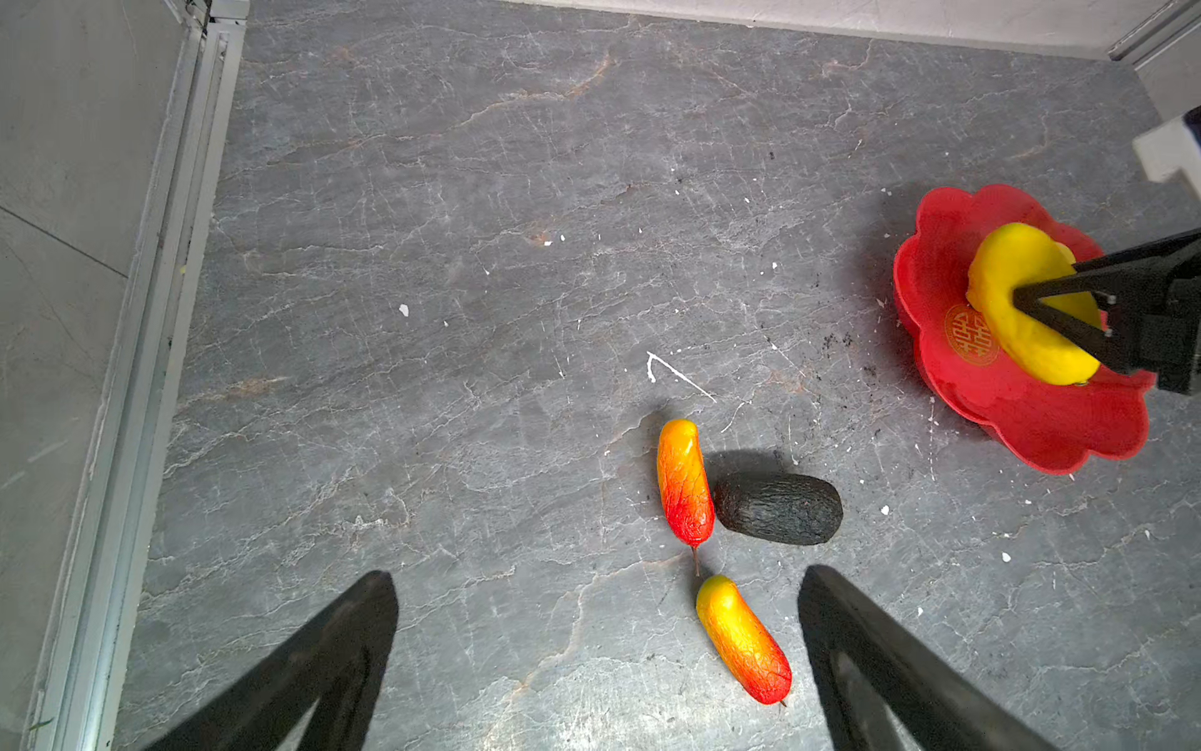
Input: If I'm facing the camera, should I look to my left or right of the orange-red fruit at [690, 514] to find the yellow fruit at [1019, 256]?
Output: left
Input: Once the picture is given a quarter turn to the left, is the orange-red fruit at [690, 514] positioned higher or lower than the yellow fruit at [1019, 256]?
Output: lower
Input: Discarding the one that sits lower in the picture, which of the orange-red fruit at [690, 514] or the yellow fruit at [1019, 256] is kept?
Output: the yellow fruit
